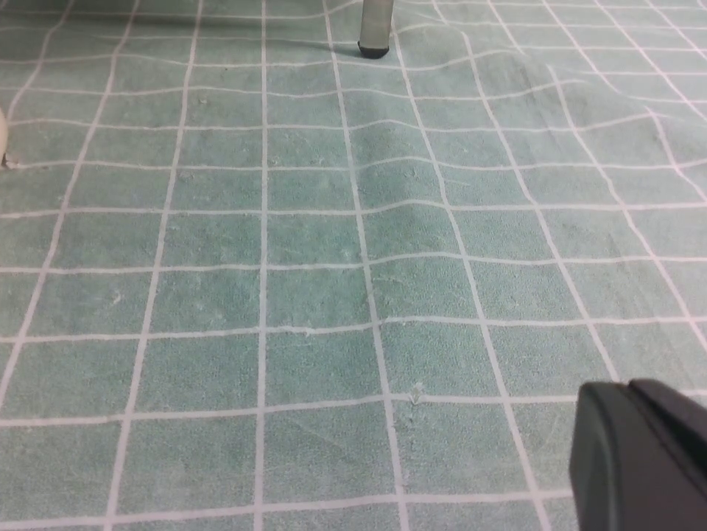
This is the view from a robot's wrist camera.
As far as I can tell, point [88, 375] is 0.262 meters from the camera.
Seen from the camera, point [488, 374] lies at a depth of 0.276 meters.
The range from the camera to point [430, 56] is 0.478 meters.
Between point [663, 453] and point [500, 410], the more distant from the lens is point [500, 410].
From the viewpoint of this photo, point [156, 136] is 0.385 meters away.
Measured point to point, point [242, 75] and point [488, 374] are 0.272 meters apart.
Point [242, 75] is at a depth of 0.444 meters.
